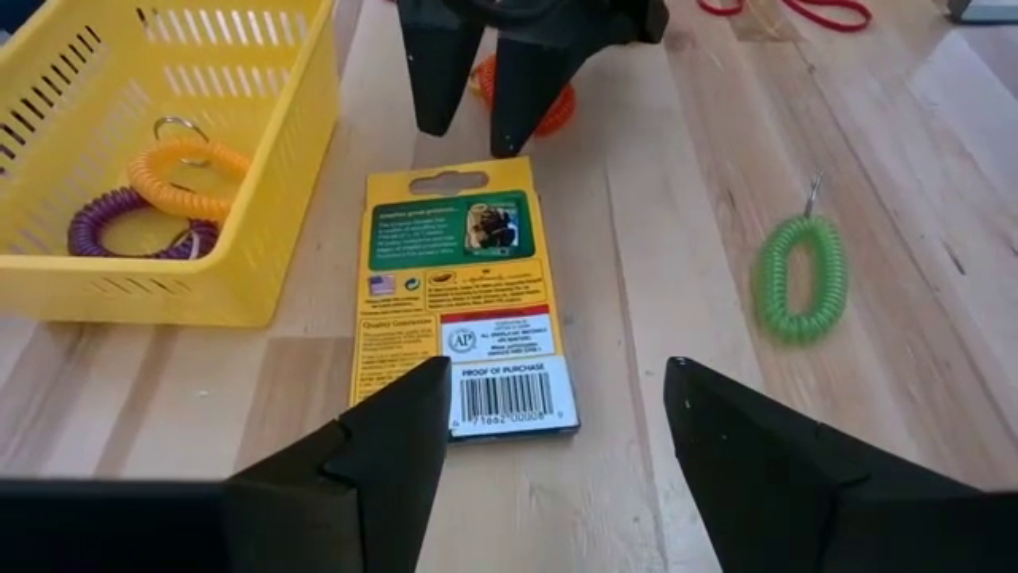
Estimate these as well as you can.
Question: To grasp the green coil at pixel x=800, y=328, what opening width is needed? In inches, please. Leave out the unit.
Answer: 1.4

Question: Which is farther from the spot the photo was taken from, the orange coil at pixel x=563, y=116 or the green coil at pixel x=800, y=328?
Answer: orange coil

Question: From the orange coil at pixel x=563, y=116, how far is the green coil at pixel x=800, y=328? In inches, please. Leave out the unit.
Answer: 5.6

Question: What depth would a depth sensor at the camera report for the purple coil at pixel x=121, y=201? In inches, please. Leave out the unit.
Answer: 8.2

